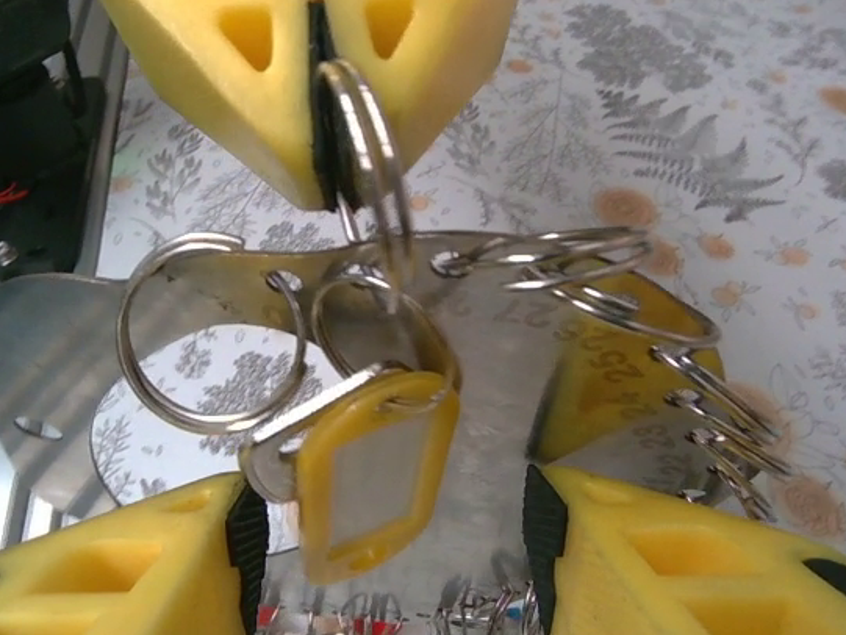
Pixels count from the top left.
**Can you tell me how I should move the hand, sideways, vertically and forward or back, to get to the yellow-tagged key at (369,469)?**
0.4 cm left, 1.0 cm up and 0.4 cm back in the hand's frame.

